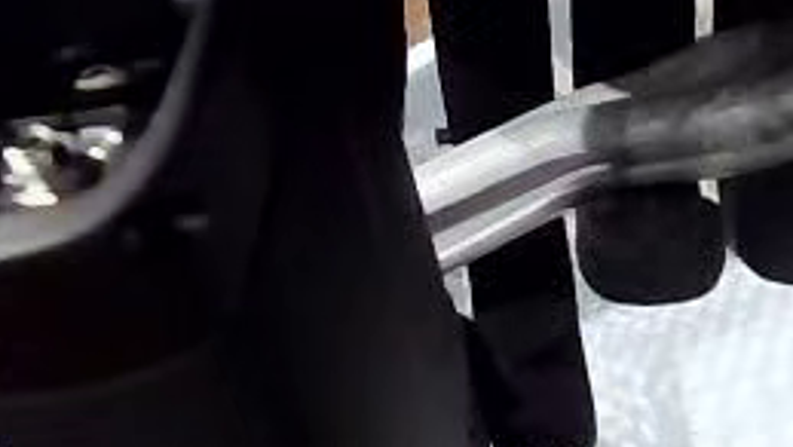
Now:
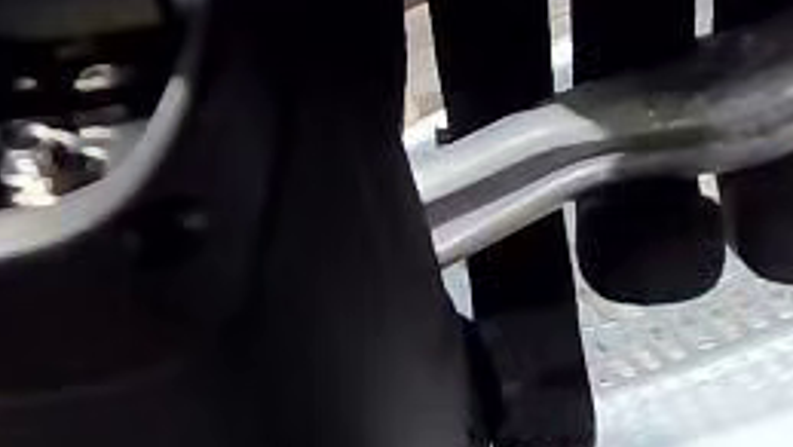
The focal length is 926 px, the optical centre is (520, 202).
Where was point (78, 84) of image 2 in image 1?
on the gripper
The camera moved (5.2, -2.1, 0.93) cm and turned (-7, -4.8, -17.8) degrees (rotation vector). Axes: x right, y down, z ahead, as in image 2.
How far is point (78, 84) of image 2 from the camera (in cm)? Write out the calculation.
In image 1: it moves with the camera, so can't triangulate
Depth by eye ≈ 5.9 cm
